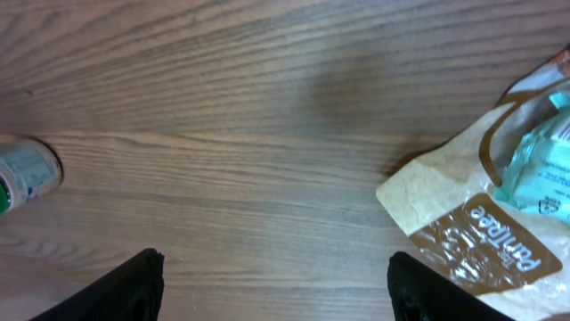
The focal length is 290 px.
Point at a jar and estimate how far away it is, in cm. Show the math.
Position in the image: (30, 168)
Edge pixels: (31, 139), (31, 200)
Apparent span = 200 - 139 = 61 px
True span ≈ 6.9 cm
Distance = focal length × true span / apparent span = 290 × 6.9 / 61 = 32.8 cm
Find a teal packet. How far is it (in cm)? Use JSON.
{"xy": [533, 191], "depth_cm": 17.7}
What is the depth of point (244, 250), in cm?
32.5
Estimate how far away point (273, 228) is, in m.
0.30
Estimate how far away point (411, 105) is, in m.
0.23
